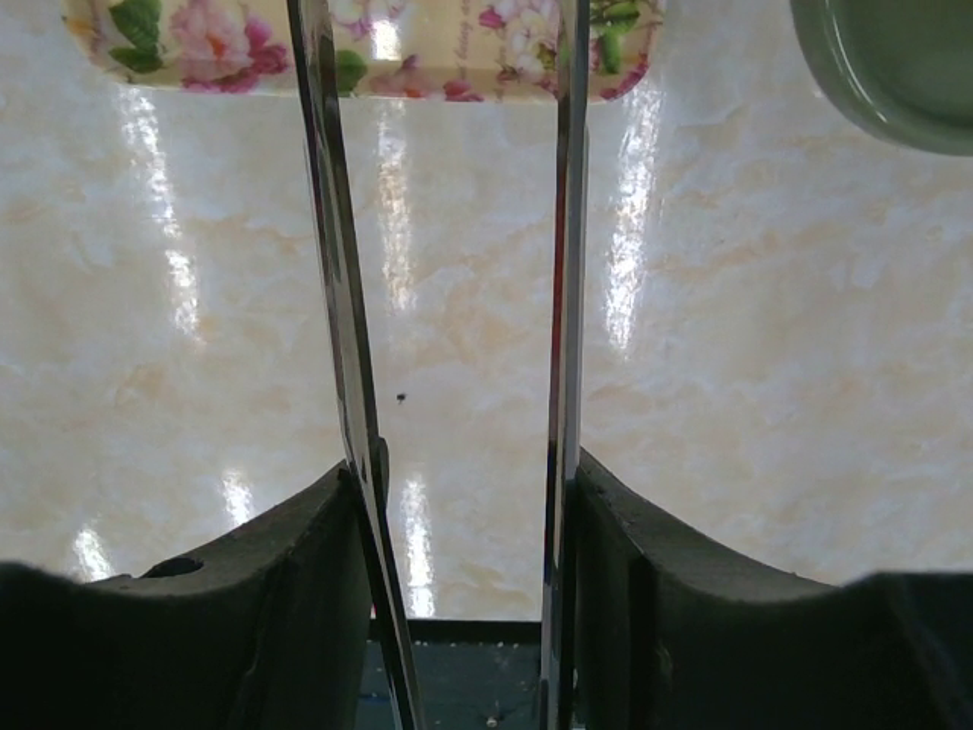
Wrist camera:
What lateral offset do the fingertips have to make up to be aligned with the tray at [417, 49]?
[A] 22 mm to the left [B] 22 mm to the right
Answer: A
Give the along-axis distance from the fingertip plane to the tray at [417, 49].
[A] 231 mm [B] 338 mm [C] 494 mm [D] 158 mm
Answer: D
